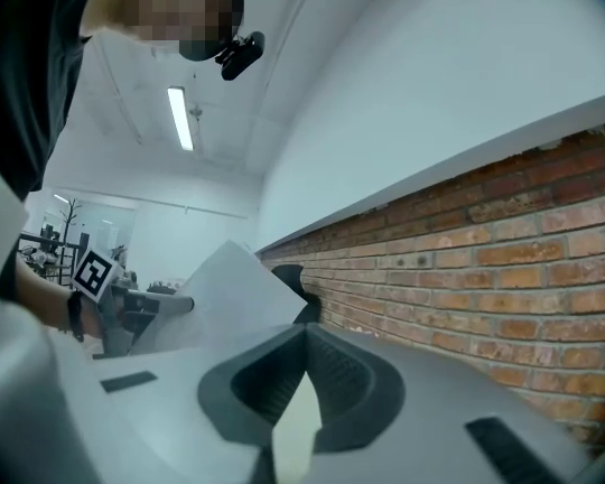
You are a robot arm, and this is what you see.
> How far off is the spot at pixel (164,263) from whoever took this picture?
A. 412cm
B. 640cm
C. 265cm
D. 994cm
C.
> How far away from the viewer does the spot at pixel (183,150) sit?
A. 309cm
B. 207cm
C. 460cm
A.
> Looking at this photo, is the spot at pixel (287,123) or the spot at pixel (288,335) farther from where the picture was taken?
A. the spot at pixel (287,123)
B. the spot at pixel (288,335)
A.
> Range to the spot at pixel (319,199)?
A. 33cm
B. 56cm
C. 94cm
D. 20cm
C.
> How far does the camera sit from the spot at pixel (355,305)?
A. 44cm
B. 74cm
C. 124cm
B.
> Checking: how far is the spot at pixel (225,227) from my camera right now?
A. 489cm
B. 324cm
B.
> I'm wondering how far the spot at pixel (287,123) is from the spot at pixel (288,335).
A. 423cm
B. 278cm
B.
